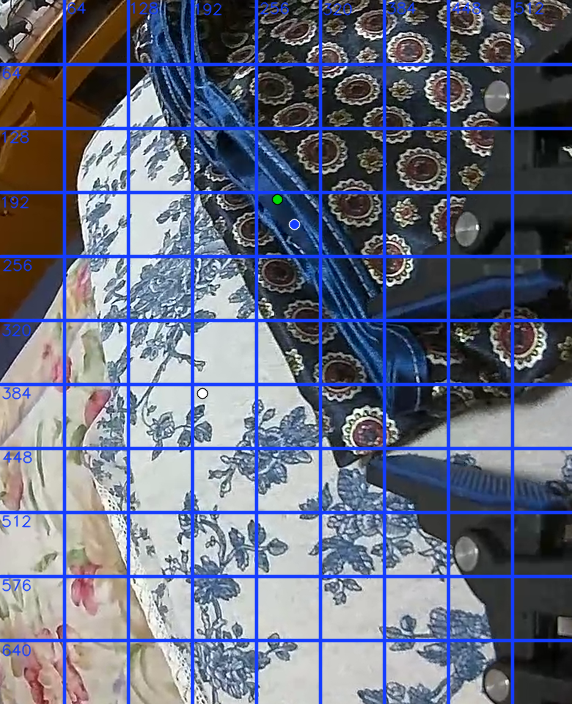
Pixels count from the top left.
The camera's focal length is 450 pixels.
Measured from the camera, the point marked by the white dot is 17.7 centimeters away.
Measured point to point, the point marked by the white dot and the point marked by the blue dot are 7.8 centimeters apart.
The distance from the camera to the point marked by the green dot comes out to 14.2 centimeters.
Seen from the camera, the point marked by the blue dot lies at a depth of 13.9 centimeters.
